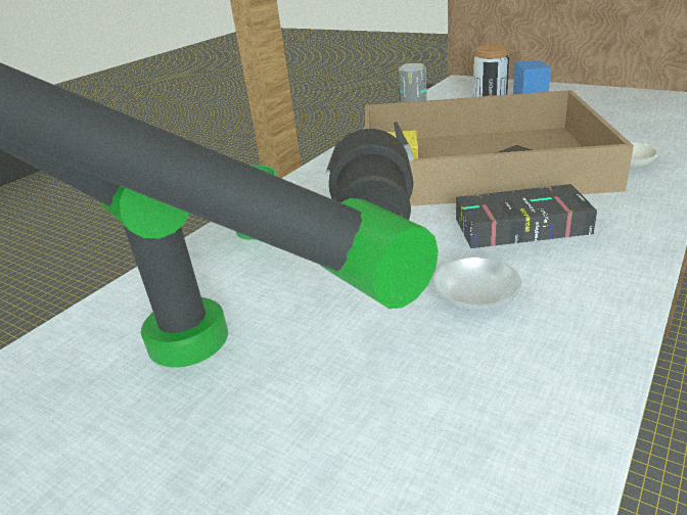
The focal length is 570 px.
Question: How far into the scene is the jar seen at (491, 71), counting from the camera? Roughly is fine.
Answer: Roughly 118 centimetres

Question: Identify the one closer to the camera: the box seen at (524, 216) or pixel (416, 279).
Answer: Pixel (416, 279)

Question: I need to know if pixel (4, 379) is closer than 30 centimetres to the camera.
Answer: No

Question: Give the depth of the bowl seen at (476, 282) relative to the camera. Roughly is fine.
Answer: Roughly 68 centimetres

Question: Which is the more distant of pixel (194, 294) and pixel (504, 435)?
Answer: Pixel (194, 294)

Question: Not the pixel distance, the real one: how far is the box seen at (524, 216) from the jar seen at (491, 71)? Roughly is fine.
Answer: Roughly 56 centimetres

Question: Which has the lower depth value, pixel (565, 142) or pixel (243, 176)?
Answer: Pixel (243, 176)

